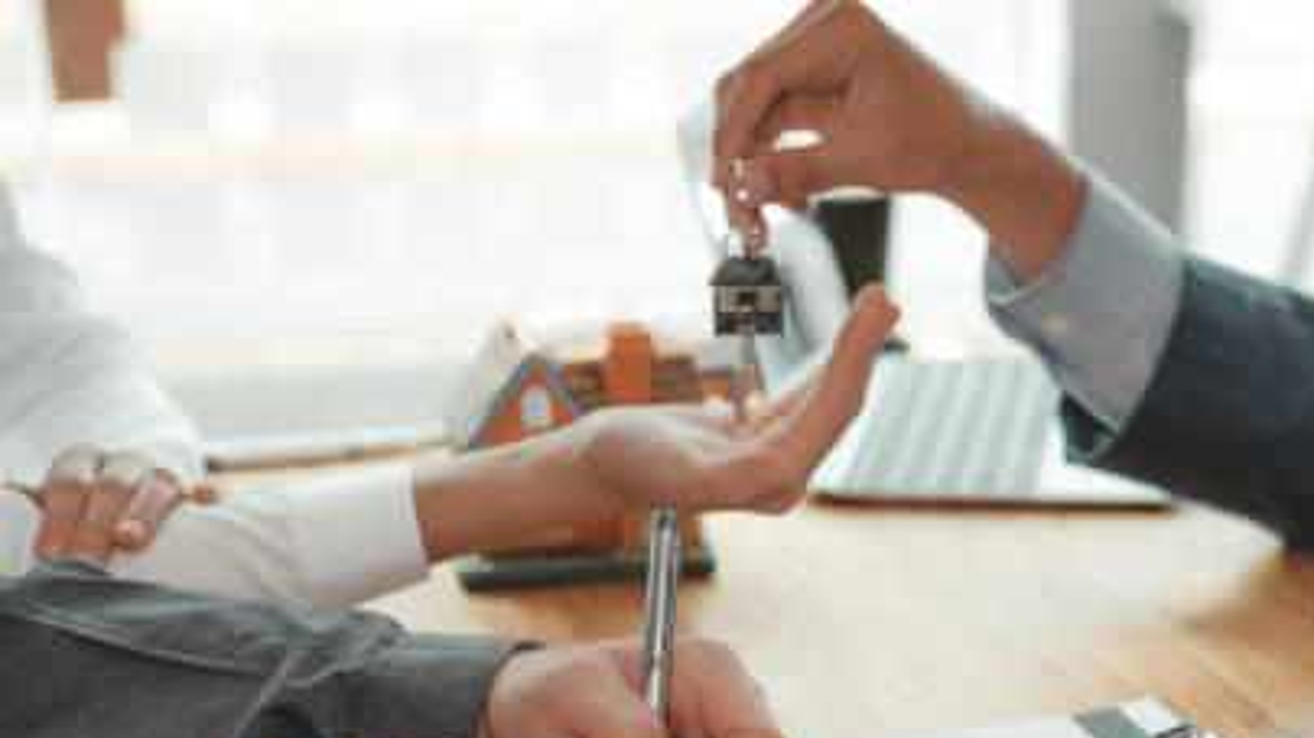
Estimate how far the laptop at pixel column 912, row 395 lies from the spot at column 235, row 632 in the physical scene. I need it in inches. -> 19.5in
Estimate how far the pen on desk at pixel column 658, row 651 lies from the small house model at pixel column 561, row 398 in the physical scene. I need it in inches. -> 10.5in
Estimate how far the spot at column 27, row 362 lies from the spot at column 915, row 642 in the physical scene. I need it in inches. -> 18.5in
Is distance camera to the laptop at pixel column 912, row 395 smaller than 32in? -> no
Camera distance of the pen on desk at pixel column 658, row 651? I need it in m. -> 0.967m
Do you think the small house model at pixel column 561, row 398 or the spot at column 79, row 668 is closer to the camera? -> the spot at column 79, row 668
